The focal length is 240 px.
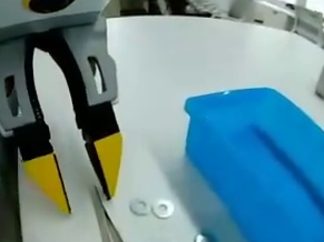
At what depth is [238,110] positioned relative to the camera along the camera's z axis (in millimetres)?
226

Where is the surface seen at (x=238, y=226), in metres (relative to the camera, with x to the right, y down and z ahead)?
(0.061, 0.075, 0.159)

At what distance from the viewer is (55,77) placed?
1.064 ft

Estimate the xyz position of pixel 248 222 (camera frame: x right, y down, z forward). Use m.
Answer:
(0.064, 0.067, 0.147)

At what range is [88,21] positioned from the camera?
14.0cm

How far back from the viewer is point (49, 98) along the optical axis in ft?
0.905

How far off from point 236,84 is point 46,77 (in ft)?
0.949

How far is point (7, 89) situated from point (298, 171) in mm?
257

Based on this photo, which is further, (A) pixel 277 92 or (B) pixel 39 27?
(A) pixel 277 92

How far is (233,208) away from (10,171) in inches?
7.74

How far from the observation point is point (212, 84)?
0.341 meters

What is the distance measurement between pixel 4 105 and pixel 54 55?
5.6 cm

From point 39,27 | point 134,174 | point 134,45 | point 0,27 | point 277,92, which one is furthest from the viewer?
point 134,45

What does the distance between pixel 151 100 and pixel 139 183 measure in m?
0.127

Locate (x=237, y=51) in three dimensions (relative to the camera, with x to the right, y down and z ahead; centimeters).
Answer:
(17.0, -16.1, 49.4)

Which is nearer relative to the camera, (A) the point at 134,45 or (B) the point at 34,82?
(B) the point at 34,82

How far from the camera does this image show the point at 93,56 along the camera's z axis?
0.148m

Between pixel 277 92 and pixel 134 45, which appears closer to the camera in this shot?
pixel 277 92

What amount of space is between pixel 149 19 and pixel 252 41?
0.296 metres

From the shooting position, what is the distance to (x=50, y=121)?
0.238 m

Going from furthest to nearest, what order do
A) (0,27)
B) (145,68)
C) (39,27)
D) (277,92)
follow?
(145,68)
(277,92)
(39,27)
(0,27)

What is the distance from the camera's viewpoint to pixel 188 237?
0.149m

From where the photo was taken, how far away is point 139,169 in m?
0.194
